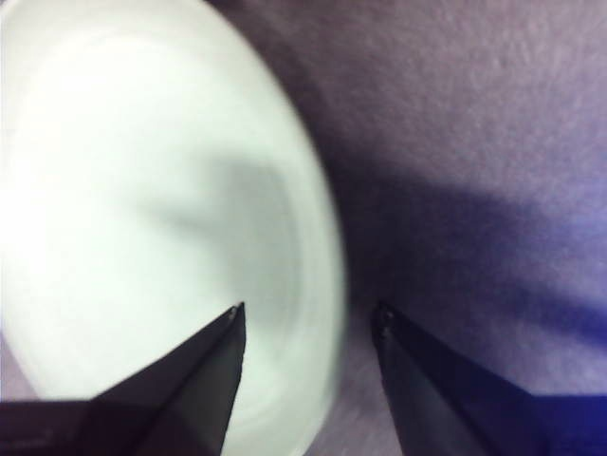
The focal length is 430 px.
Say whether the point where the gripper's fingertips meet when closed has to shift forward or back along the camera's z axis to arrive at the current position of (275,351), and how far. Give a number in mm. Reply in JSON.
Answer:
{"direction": "forward", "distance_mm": 24}

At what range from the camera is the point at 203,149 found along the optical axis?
15.0cm

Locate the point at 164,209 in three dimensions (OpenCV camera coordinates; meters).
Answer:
(-0.058, -0.008, 0.171)

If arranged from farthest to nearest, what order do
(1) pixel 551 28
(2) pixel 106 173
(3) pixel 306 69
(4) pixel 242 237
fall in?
(2) pixel 106 173, (4) pixel 242 237, (3) pixel 306 69, (1) pixel 551 28

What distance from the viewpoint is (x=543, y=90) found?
10.1 cm

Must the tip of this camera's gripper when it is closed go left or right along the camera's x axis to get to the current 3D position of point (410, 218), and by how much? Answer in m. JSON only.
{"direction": "right", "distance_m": 0.029}

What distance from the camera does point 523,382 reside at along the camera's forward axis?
11.9cm

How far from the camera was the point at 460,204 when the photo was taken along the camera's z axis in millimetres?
116

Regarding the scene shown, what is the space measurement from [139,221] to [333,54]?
0.355 ft

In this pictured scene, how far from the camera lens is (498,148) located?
4.27 inches

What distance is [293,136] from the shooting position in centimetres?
13.0

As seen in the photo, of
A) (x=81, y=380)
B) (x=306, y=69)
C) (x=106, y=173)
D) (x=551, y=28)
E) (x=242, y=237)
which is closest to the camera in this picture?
(x=551, y=28)

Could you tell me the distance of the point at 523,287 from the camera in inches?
4.43

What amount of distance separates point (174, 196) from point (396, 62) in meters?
0.095

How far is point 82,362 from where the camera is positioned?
215 mm

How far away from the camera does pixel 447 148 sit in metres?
0.114

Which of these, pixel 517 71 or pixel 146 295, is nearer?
pixel 517 71

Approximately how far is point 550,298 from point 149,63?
0.477 feet

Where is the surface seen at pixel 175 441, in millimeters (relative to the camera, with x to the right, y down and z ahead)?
(-25, 39, 80)

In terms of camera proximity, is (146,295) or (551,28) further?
(146,295)

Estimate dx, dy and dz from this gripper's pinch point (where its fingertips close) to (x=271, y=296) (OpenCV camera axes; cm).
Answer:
(-1.4, -0.3, 1.8)

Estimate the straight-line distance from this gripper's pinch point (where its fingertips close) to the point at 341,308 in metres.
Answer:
0.013

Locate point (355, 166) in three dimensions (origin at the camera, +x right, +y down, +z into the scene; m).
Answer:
(0.013, -0.018, 0.128)

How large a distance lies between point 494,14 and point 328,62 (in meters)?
0.044

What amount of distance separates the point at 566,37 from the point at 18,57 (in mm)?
192

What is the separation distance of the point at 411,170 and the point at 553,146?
34 mm

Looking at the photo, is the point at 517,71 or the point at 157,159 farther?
the point at 157,159
